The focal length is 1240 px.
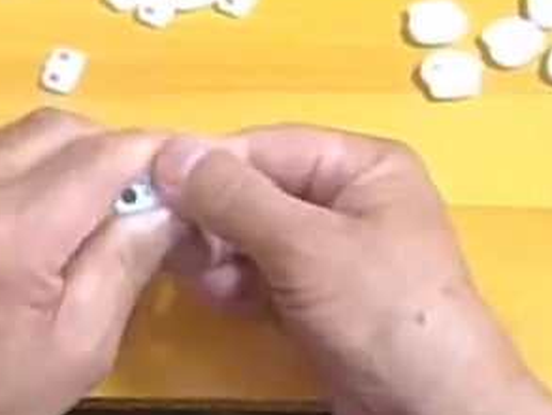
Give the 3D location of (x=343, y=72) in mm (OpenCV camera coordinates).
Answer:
(27, -53, 493)

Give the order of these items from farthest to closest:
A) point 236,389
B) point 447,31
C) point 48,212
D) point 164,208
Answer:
point 447,31
point 236,389
point 164,208
point 48,212

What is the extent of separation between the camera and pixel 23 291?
344 millimetres

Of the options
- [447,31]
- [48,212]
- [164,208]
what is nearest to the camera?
[48,212]

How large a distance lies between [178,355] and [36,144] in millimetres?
112

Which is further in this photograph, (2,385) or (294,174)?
(294,174)

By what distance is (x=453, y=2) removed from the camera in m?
0.50

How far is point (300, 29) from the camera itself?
0.50 metres

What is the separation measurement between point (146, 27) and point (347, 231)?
6.81 inches

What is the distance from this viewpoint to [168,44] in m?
0.49

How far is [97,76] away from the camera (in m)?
0.48

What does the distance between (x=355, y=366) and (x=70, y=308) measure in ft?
0.28

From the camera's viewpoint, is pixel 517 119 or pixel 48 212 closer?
pixel 48 212

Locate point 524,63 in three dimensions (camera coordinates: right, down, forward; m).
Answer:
(0.097, -0.057, 0.493)

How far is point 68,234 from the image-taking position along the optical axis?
0.36 metres

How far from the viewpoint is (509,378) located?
355mm

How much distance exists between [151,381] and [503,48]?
7.51 inches

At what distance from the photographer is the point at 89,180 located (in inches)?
14.35

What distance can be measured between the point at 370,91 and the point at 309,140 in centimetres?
10.2

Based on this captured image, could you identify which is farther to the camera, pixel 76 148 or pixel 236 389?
pixel 236 389

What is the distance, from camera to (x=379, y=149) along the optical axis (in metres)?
0.39

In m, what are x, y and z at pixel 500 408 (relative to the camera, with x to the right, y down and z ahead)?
(0.061, 0.055, 0.350)

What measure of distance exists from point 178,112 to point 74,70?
0.04 metres
